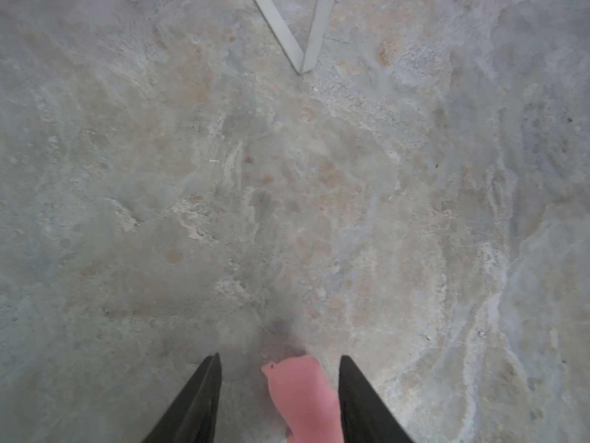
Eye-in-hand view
<question>To aim at the small pink pig, where should the TCP go, across and up or down?
(1) 1 cm to the right, then 3 cm up
(2) 1 cm to the right, then 3 cm down</question>
<answer>2</answer>
